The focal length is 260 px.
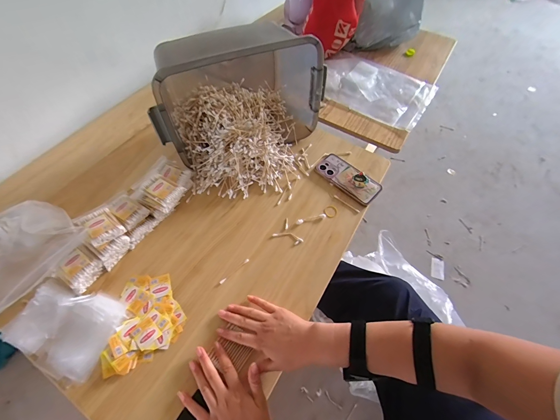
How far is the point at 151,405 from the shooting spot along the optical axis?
0.425 m

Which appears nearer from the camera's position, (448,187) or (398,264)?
(398,264)

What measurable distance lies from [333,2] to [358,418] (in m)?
1.296

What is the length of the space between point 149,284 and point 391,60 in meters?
1.108

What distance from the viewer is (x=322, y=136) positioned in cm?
75.5

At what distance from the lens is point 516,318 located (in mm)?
1043

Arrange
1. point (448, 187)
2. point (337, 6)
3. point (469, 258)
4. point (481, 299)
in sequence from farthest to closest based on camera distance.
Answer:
1. point (448, 187)
2. point (469, 258)
3. point (481, 299)
4. point (337, 6)

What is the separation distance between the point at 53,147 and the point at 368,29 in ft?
3.606

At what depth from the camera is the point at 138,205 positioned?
1.827 ft

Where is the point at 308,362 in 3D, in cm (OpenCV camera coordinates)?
(4.3, 22.8, 39.5)

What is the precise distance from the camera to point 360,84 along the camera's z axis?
2.962 feet

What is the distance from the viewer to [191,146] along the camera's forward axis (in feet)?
2.108

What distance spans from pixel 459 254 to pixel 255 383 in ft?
3.829

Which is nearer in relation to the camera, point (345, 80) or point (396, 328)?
point (396, 328)

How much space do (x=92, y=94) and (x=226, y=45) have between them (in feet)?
1.382

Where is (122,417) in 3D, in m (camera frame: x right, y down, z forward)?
(-0.249, 0.327, 0.416)

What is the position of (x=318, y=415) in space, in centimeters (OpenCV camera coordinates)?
(12.3, 65.4, 83.8)

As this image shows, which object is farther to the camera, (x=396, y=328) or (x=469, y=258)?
(x=469, y=258)

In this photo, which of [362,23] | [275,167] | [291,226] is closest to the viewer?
[291,226]

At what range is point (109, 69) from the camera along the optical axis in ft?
2.446

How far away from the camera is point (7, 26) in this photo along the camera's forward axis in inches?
22.07

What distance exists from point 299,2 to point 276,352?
126.2cm

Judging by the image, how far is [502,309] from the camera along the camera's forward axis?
3.486 ft
